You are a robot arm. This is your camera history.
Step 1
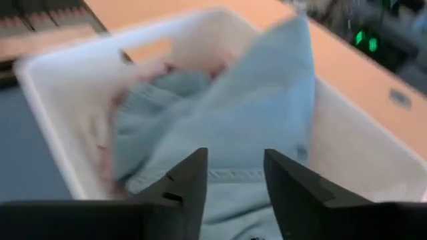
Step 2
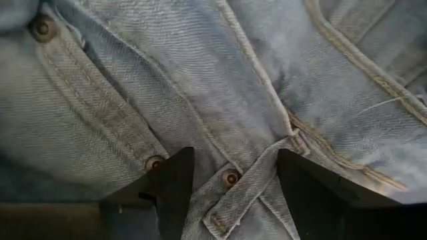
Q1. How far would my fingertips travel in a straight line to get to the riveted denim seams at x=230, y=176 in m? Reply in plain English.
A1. It's 0.010 metres.

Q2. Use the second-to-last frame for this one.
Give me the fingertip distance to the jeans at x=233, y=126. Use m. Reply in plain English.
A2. approx 0.168 metres

